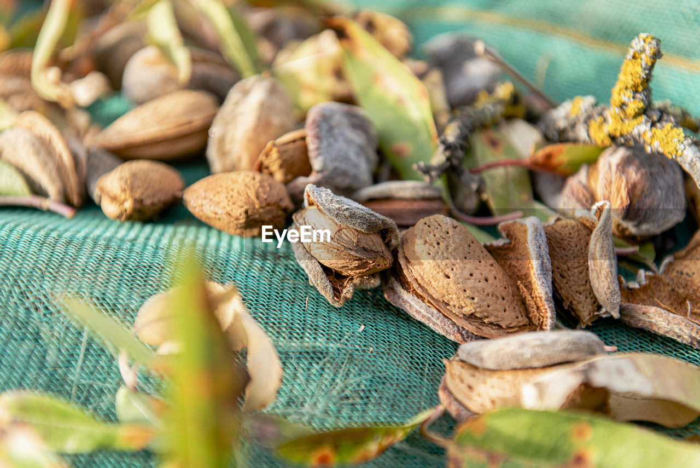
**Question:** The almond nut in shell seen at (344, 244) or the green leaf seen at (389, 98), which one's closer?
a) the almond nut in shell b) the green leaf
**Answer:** a)

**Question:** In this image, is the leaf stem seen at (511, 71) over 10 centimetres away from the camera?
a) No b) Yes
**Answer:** b)

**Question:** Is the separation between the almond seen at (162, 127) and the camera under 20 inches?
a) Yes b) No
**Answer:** a)

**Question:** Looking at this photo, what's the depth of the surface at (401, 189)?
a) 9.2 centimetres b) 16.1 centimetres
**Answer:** b)

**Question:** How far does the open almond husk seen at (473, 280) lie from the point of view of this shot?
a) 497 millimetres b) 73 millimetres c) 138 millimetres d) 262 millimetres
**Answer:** c)

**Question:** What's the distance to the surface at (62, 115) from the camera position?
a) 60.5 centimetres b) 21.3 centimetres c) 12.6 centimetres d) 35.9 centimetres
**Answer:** b)

